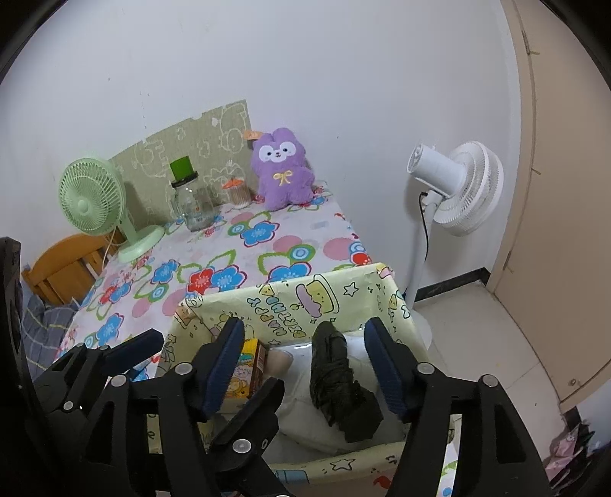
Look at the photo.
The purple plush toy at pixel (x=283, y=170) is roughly 5 in across.
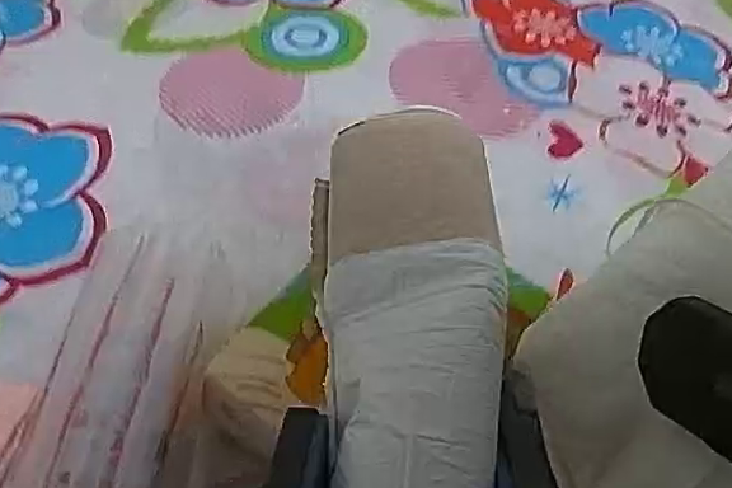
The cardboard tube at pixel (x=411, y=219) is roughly 1 in across.
